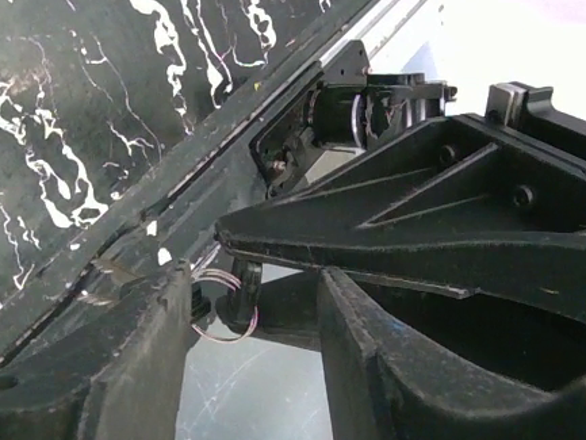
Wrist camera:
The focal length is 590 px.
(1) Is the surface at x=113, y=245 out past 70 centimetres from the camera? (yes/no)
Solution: No.
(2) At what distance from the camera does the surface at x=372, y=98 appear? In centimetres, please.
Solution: 51.4 centimetres.
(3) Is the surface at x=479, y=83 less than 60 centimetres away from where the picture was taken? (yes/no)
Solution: No.
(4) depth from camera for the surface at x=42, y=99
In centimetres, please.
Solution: 37.6 centimetres.
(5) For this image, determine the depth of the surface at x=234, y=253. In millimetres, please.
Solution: 156 millimetres.
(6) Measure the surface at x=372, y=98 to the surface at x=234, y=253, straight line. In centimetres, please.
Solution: 38.5 centimetres.
